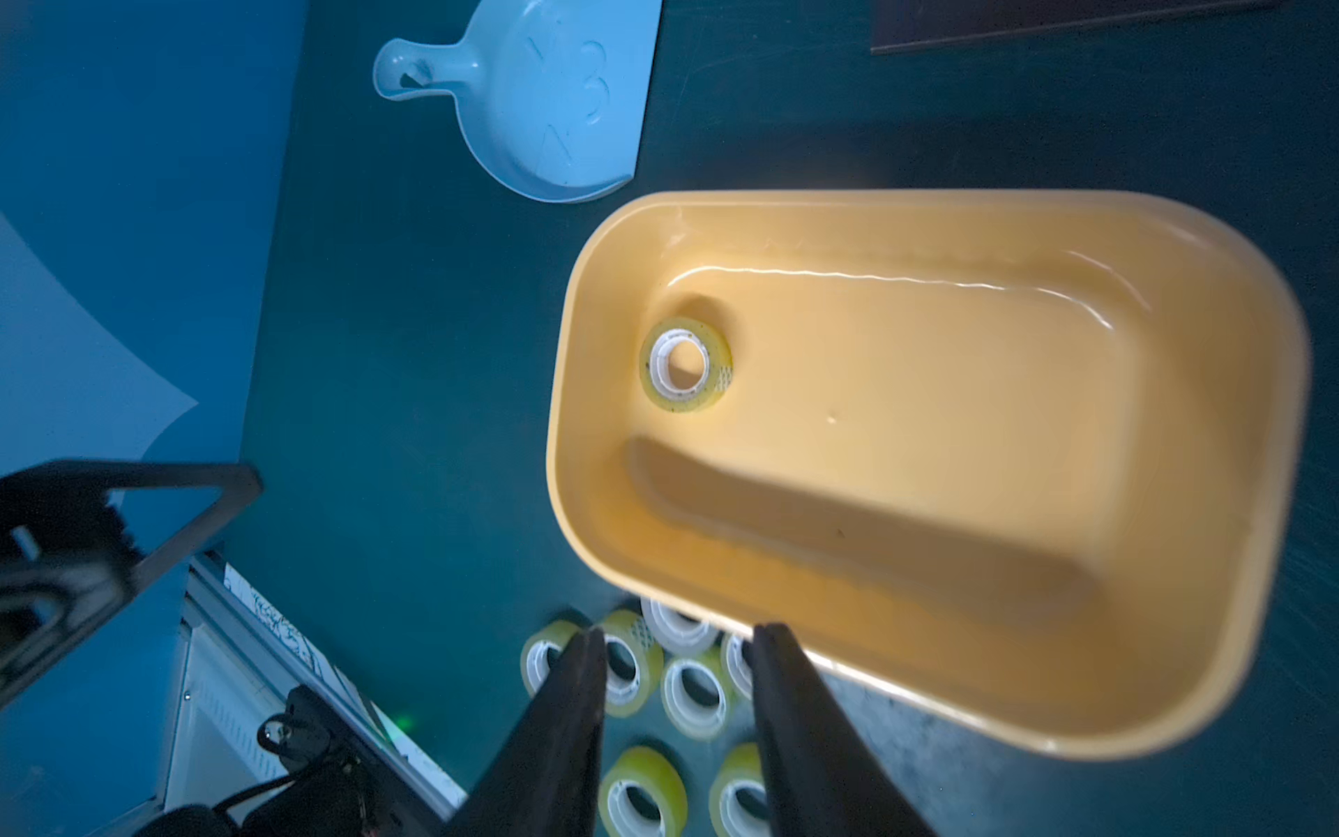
camera range to the tape roll at <676, 333>:
236 millimeters
the tape roll at <676, 333> grasp width:
46 millimeters
